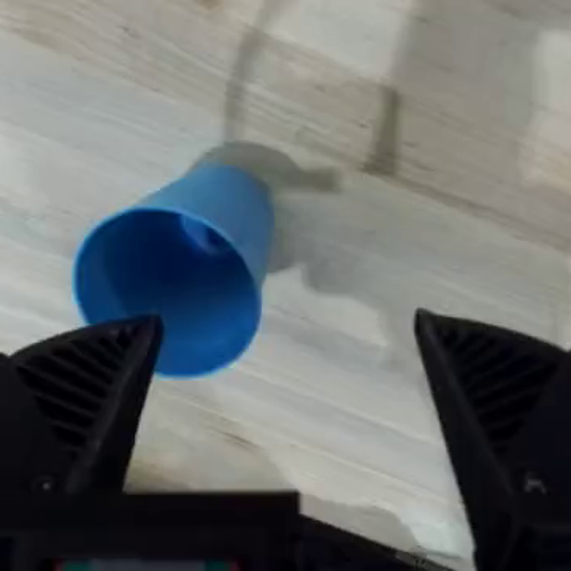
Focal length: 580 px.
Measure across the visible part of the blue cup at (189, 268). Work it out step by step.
Physical size ≈ 7.2 cm
Edge pixels: (78, 253), (261, 279)
Apparent size = √((261 − 78)² + (279 − 253)²) = 185 px
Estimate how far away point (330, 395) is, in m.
0.361
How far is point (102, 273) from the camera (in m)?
0.248
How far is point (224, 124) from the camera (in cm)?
29.8
